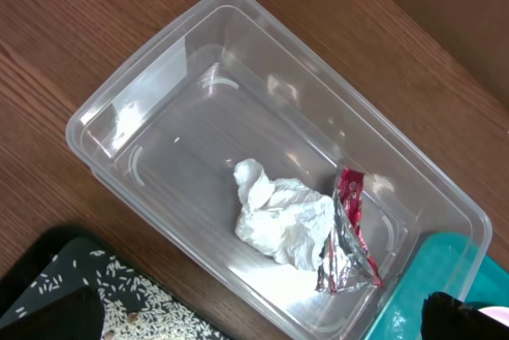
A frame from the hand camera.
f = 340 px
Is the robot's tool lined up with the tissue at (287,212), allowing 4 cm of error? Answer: Nope
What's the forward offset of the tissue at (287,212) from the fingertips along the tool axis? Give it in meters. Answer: Approximately 0.203 m
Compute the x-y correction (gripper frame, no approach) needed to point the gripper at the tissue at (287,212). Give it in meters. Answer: Right 0.022 m and down 0.088 m
